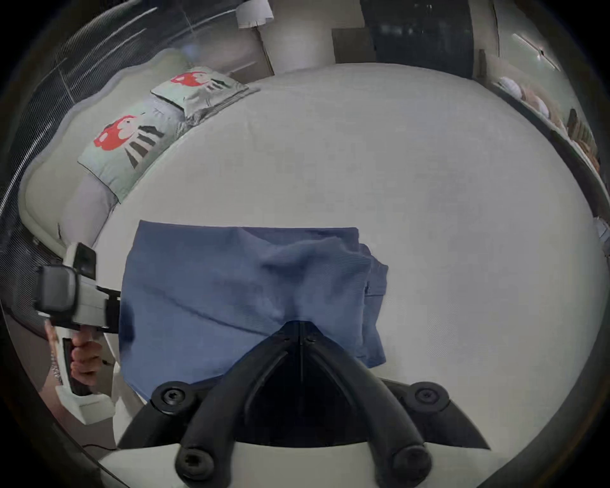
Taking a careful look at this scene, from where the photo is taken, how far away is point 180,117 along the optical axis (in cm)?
66.9

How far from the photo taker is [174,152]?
0.42 meters

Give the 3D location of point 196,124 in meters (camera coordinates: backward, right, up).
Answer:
(-0.522, -0.425, 0.475)

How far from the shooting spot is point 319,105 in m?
0.30

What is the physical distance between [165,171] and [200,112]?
36.6cm

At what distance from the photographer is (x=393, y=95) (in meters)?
0.28

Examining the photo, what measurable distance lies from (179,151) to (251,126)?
0.900 feet

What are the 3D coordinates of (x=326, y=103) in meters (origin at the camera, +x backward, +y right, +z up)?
(-0.300, 0.045, 0.294)

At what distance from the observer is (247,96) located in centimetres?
55.4

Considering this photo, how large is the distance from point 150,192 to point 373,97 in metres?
0.56

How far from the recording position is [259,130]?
296mm

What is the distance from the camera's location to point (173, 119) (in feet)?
1.61

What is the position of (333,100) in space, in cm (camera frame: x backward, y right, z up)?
(-30.1, 5.9, 30.7)

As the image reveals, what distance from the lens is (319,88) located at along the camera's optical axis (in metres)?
0.38

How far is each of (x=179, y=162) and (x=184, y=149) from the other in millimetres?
91

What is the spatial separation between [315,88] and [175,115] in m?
0.82

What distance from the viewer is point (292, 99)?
35.6 centimetres

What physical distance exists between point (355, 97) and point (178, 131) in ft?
2.16
